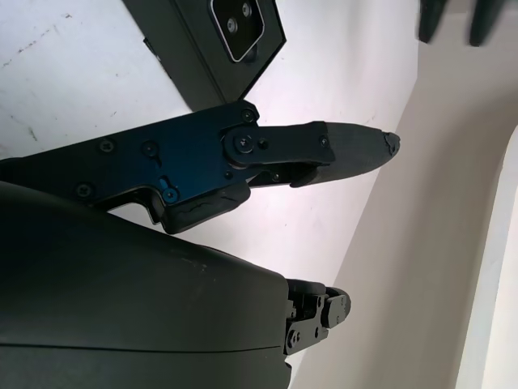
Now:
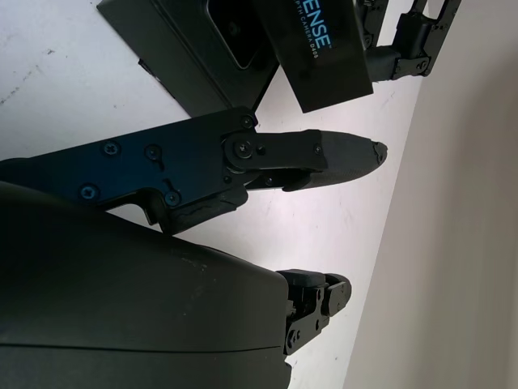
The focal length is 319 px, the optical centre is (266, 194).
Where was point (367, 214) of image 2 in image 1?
[337, 224]
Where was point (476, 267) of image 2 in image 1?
[431, 287]
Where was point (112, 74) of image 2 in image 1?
[118, 46]
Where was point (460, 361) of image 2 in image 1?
[405, 374]
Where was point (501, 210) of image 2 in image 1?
[459, 238]
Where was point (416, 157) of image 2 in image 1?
[390, 179]
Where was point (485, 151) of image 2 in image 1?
[452, 182]
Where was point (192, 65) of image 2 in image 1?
[191, 49]
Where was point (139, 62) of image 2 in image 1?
[144, 41]
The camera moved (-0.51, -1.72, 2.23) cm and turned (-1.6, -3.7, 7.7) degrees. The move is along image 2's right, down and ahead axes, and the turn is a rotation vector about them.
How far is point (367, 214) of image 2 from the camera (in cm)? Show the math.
In image 1: (337, 224)
Lens distortion: small
Without the rotation = (337, 224) rotated by (1.6, 3.7, -7.7) degrees = (362, 204)
Disparity in y = 204 - 214 = -10 px
Pixels from centre = 204 - 194 = 10 px
Depth = (focal length * move down - pixels from centre * move ahead) / disparity = (319 * (-1.72) - 10 * 2.23) / (-10) = (-548.68 - 22.3) / (-10) = -570.98 / (-10) = 57.1 cm
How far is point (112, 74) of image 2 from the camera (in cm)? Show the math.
In image 1: (118, 46)
Lens distortion: small
Without the rotation = (118, 46) rotated by (1.6, 3.7, -7.7) degrees = (122, 59)
Disparity in y = 59 - 74 = -15 px
Pixels from centre = 59 - 194 = -135 px
Depth = (focal length * move down - pixels from centre * move ahead) / disparity = (319 * (-1.72) - (-135) * 2.23) / (-15) = (-548.68 - (-301.05)) / (-15) = -247.63 / (-15) = 16.5 cm
